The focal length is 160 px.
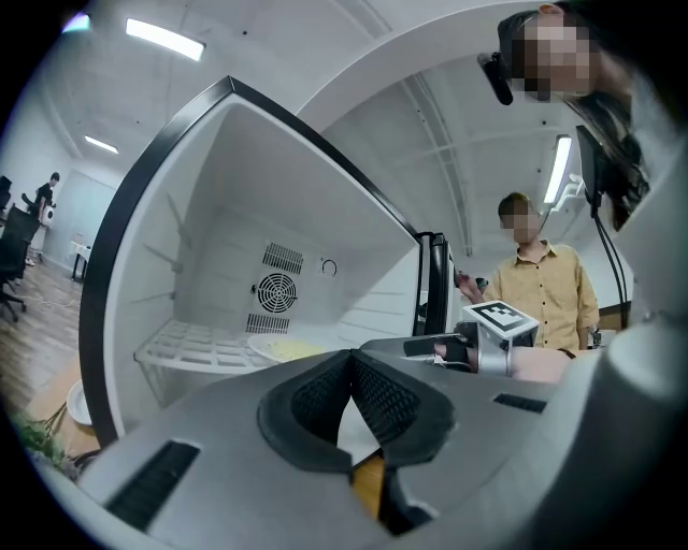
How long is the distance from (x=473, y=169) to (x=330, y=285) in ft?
9.737

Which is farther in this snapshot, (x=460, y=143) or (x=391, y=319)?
(x=460, y=143)

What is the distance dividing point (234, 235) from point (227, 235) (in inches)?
0.53

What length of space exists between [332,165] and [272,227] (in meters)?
0.196

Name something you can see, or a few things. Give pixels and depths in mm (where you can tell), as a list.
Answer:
- fan vent [276, 290]: 309 mm
- plate [282, 345]

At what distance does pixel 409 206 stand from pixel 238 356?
3.644 meters

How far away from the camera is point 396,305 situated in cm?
31.1

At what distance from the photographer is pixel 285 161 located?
156mm

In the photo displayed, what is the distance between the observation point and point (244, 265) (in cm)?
26.9

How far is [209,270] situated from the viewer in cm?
22.5

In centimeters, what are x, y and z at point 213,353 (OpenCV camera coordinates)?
(-14.0, 8.5, 13.3)

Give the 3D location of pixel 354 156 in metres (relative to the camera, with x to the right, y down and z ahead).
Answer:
(0.135, -1.878, 2.262)

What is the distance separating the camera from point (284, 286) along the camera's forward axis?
1.053 feet

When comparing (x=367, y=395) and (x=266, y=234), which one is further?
(x=266, y=234)

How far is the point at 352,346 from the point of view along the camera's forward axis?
0.352 meters

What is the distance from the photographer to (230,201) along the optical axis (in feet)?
0.740

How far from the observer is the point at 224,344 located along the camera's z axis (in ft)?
0.564
